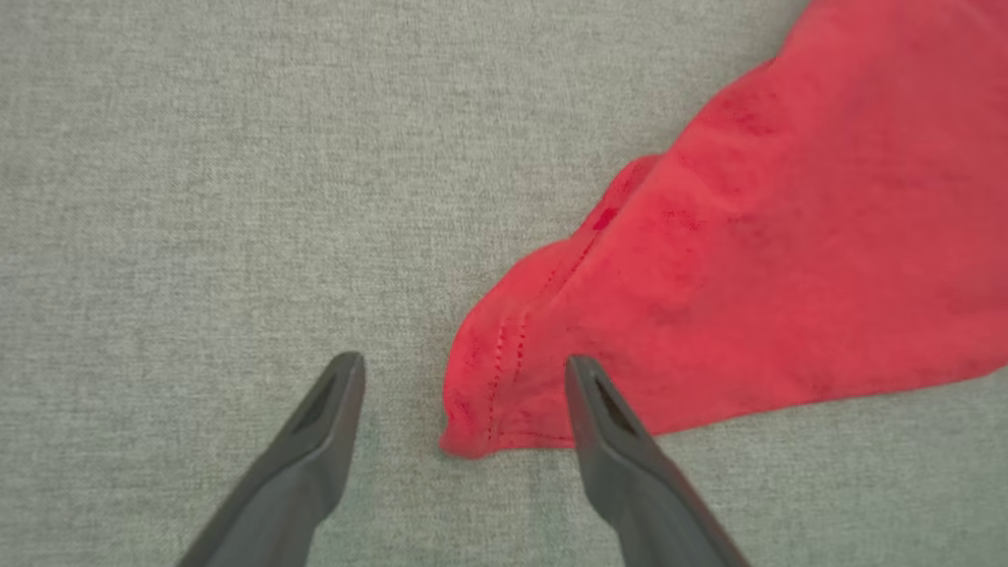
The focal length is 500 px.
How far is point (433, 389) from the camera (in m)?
0.14
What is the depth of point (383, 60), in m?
0.17
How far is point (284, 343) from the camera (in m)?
0.14
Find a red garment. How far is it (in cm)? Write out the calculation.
Location: (845, 252)
Edges: (744, 77), (802, 404)
Size in pixels = √((802 − 744)² + (404 − 77)²) = 332 px
Real size ≈ 10.2 cm
Distance = focal length × real size ÷ size in pixels = 500 × 10.2 ÷ 332 = 15.4 cm
